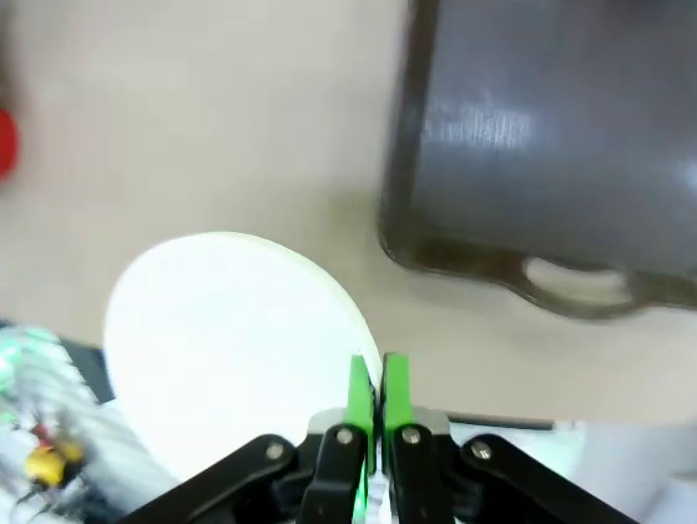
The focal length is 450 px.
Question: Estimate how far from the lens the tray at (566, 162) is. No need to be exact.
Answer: 0.27 meters

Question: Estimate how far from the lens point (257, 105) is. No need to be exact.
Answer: 0.28 meters

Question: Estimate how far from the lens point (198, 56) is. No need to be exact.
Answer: 0.27 meters

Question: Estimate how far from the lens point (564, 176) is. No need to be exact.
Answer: 0.27 meters

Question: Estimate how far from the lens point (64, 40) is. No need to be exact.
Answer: 0.28 meters

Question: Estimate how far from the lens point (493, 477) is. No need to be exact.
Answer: 0.09 meters

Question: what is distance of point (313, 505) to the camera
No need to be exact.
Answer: 0.08 meters

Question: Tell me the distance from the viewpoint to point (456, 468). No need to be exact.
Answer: 0.09 meters

